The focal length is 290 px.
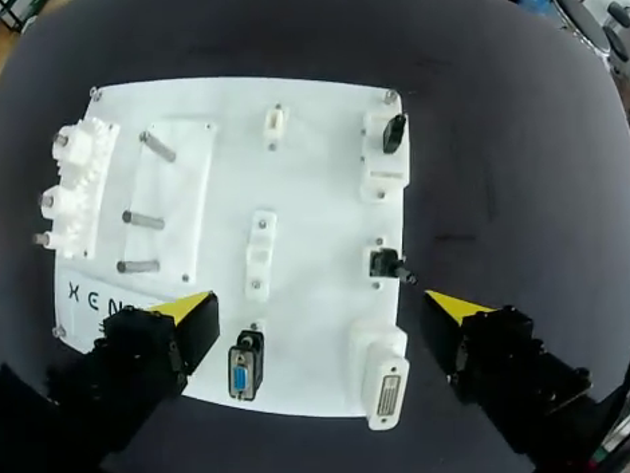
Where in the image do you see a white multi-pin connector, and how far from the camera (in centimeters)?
(385,382), 12.6 centimeters

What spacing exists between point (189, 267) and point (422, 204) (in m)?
0.172

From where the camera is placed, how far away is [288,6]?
0.211 metres

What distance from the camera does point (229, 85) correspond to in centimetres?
19.6

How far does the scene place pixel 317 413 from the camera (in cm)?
18.1

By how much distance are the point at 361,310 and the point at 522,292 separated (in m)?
0.147

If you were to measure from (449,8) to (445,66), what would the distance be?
0.103 metres

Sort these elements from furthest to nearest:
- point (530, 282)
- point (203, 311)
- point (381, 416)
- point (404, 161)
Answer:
point (530, 282)
point (404, 161)
point (381, 416)
point (203, 311)

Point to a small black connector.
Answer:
[382,264]

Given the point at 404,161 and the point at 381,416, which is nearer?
the point at 381,416

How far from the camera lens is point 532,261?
197 mm

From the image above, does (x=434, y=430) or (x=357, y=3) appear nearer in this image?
(x=434, y=430)

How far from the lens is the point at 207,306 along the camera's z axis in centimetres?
9.9

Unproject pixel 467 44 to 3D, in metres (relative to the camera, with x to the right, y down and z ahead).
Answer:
(0.157, -0.194, 0.212)

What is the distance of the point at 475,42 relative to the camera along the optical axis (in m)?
0.213

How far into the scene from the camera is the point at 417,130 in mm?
203

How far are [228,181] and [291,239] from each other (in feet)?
0.197

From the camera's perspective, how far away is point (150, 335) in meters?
0.066

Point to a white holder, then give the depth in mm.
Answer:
(385, 168), 172 mm

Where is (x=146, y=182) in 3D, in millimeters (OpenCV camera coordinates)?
(-127, -36, 184)
